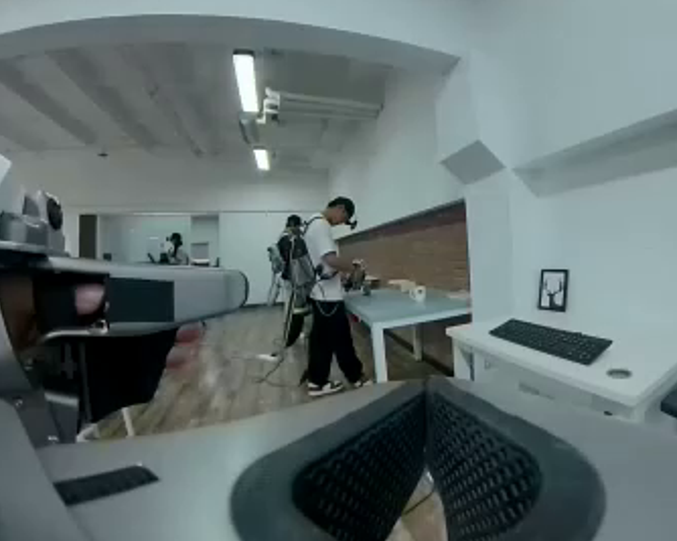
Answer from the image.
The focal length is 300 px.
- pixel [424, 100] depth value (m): 2.2
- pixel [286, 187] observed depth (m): 6.3
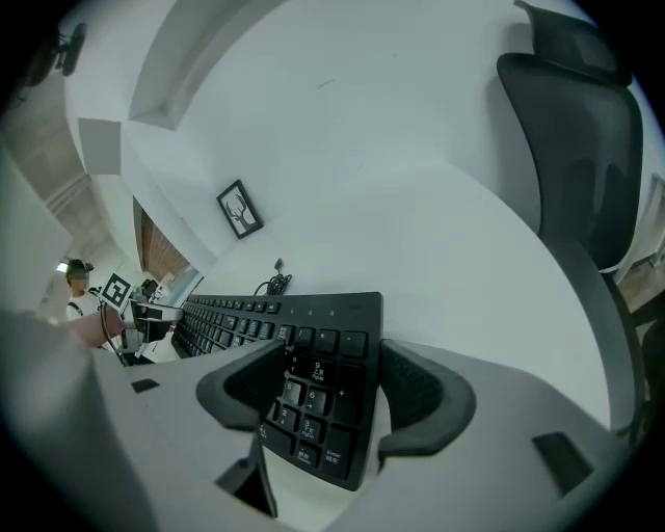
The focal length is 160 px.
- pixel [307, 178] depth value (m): 0.4
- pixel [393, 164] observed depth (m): 0.4
